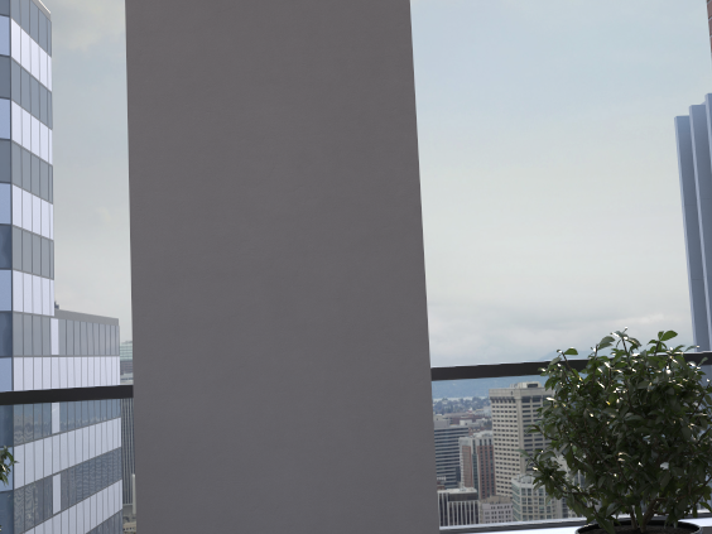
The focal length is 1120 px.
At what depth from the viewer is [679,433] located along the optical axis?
3574 mm

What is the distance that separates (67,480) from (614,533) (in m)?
1.94

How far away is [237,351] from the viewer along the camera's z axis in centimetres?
383

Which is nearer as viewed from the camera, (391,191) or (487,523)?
(391,191)

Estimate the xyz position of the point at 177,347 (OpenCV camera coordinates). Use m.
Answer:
(-0.60, 0.27, 3.83)

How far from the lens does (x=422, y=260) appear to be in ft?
12.7

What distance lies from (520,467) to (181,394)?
4.18 ft

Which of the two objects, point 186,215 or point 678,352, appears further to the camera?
point 186,215

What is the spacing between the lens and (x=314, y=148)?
3.89 meters

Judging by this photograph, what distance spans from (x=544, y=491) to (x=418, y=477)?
1.98 ft

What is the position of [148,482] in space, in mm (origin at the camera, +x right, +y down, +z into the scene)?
(-685, 712, 3798)

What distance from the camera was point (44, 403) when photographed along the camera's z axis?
13.6 ft

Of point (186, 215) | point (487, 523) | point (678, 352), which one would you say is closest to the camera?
point (678, 352)

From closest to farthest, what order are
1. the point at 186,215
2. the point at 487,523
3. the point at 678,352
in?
the point at 678,352, the point at 186,215, the point at 487,523

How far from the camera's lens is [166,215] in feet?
12.7

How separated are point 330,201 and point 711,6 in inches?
75.3

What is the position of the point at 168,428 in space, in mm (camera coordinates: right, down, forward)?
(-623, 536, 3810)

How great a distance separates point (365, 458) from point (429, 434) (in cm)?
23

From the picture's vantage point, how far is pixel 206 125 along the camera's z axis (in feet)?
12.8

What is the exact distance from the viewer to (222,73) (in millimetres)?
3905

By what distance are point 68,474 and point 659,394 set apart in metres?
2.12

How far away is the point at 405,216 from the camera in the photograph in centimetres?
387
